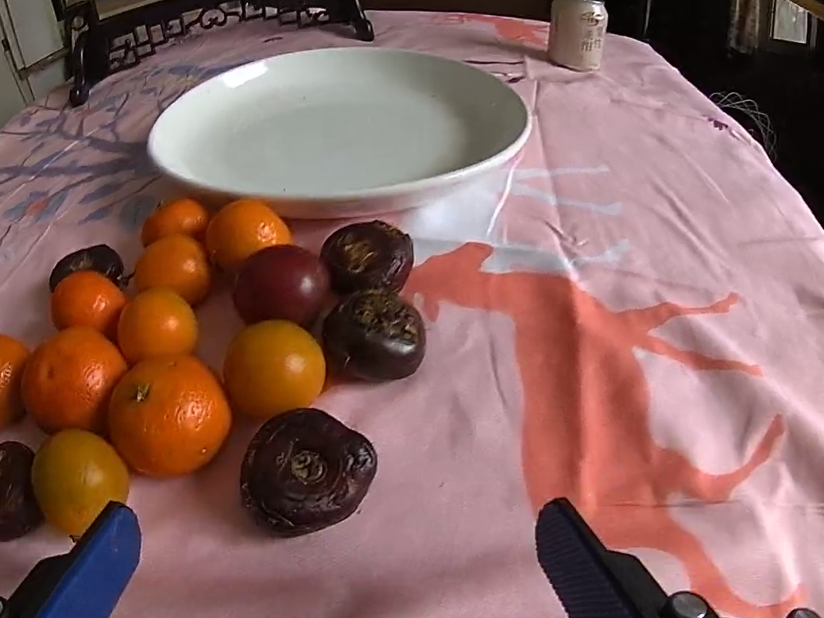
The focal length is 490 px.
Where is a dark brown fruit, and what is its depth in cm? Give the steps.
Pixel: (309, 470)
Edge pixels: (270, 530), (337, 420)
Size in pixels = sqrt((337 - 270)**2 + (530 - 420)**2) = 129 px
Physical size ~ 4.0 cm
Depth = focal length * physical size / size in pixels = 490 * 4.0 / 129 = 15.2 cm
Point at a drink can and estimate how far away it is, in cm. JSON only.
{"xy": [578, 18], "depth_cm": 36.9}
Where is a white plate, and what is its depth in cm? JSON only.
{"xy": [323, 133], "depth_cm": 31.2}
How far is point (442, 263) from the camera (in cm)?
22.7
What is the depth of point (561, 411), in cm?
17.0
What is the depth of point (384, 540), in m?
0.148
